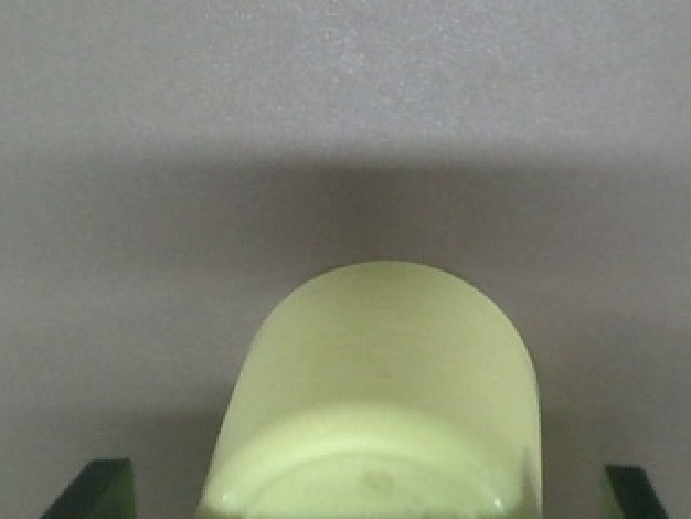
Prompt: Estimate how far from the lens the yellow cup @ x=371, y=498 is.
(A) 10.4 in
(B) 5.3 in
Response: B

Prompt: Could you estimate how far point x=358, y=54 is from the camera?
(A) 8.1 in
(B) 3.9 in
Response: A

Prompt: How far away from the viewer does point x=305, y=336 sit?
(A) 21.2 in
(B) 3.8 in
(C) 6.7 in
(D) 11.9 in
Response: C

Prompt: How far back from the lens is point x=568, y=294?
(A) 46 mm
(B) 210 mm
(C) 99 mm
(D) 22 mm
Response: B

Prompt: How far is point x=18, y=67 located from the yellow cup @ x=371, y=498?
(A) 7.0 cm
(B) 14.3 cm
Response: B

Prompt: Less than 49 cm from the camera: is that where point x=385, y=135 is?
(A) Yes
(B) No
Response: A

